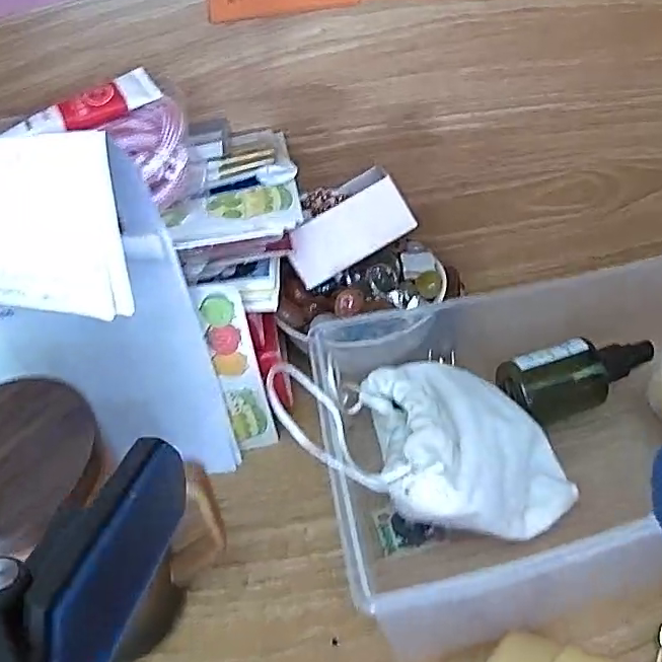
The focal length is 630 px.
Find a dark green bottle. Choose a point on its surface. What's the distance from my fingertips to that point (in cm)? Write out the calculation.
Where the fingertips would meet: pixel (418, 438), depth ≈ 13.1 cm
Dark green bottle: pixel (563, 374), depth ≈ 32.5 cm
Ahead = object depth − fingertip depth = 32.5 − 13.1 = 19.4 cm
Right of the fingertips ≈ 7.7 cm
Down from the fingertips ≈ 1.8 cm
Distance = √(ahead² + right² + down²) = √(19.4² + 7.7² + 1.8²) = 20.9 cm
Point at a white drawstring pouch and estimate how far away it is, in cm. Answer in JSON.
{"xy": [471, 450], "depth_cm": 26.5}
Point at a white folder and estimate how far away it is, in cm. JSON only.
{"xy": [35, 278], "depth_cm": 20.7}
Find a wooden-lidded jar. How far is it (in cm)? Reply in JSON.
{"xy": [10, 481], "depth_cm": 18.0}
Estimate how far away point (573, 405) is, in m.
0.328
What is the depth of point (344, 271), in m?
0.371
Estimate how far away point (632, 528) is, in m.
0.206
